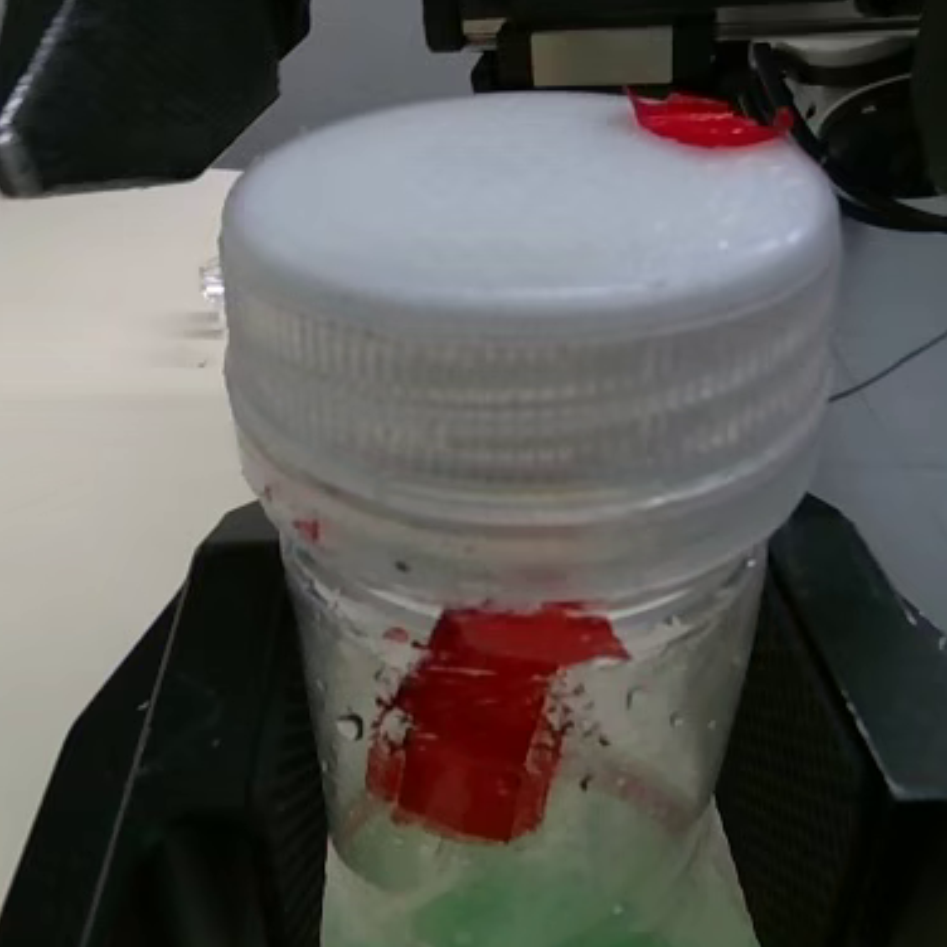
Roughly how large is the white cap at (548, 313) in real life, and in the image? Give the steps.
Physical span ~ 3.5 cm
Edges: (228, 285), (827, 338)
Span in pixels = sqrt((827 - 228)**2 + (338 - 285)**2) = 601 px
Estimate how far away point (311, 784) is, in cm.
6.7
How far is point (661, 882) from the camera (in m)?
0.072
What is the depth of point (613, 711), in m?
0.061
